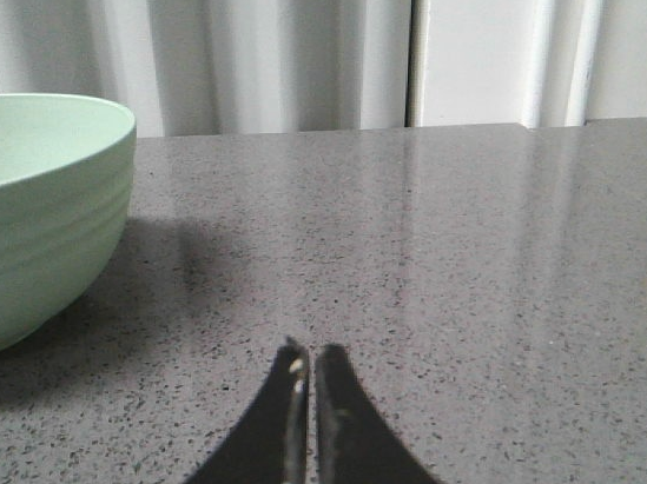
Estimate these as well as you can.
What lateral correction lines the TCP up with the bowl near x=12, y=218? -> Left: 10.8 cm
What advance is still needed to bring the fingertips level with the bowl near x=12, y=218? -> Roughly 10.3 cm
